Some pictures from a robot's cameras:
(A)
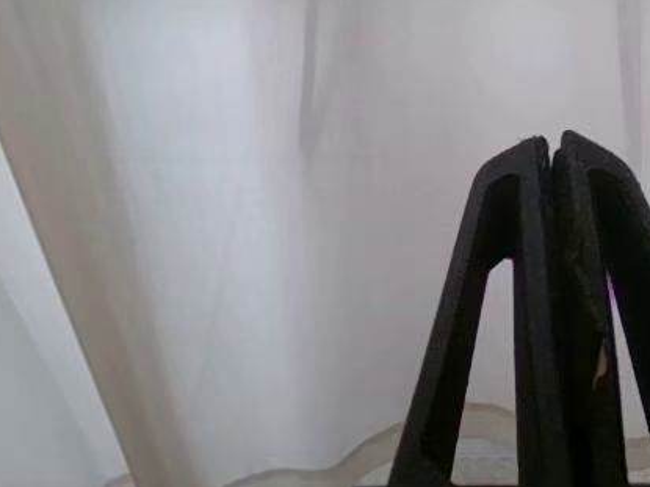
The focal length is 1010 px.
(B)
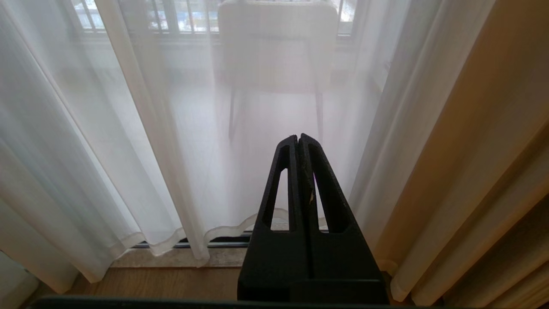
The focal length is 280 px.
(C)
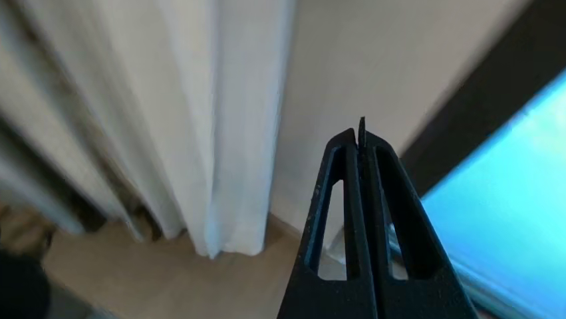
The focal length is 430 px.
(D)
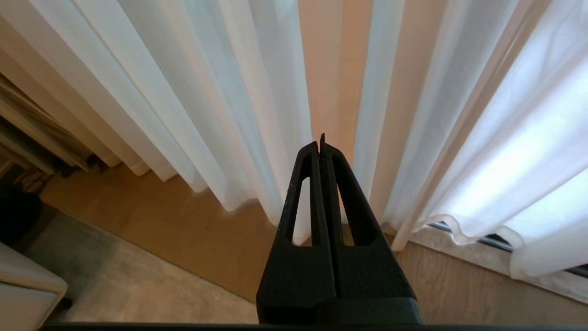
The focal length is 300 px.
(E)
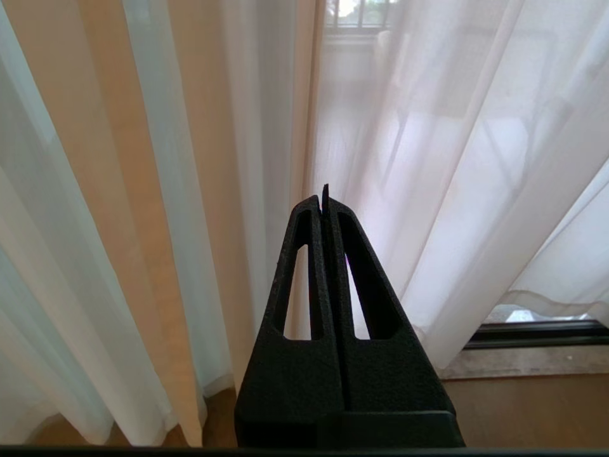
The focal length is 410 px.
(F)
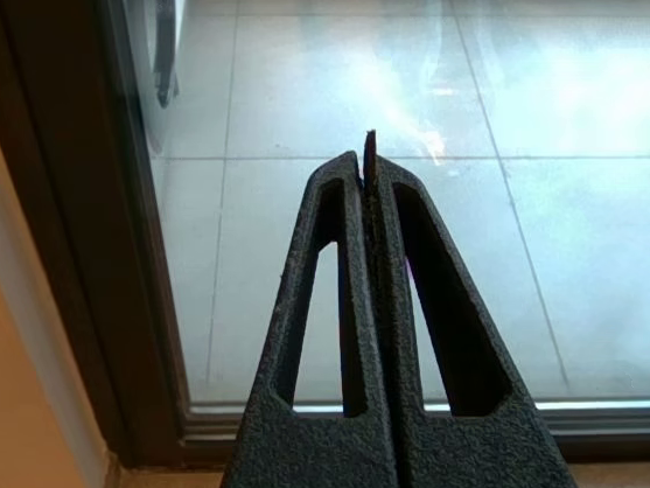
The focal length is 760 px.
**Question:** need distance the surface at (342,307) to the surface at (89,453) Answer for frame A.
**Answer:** 14.4 in

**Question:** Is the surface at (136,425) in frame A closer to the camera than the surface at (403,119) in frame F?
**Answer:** no

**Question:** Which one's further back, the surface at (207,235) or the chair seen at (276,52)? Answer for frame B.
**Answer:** the surface at (207,235)

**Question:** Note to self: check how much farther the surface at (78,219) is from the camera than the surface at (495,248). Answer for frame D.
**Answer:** 9.7 in

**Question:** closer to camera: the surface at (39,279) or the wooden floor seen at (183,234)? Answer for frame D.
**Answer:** the surface at (39,279)

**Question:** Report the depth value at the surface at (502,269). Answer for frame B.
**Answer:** 31.8 in

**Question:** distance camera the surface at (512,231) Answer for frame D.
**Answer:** 38.3 in

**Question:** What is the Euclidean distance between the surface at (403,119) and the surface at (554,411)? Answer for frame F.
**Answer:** 23.6 in

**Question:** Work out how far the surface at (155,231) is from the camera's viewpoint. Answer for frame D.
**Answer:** 47.7 in

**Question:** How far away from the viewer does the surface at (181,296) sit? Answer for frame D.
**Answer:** 41.7 in

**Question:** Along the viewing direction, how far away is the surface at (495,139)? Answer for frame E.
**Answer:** 26.4 in

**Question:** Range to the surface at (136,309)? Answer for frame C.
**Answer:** 43.0 in

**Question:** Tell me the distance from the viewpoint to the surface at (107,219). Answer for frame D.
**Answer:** 50.4 in

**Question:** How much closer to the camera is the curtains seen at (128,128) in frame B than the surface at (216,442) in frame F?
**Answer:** 13.1 in

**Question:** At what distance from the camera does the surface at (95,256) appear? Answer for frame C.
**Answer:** 44.7 in

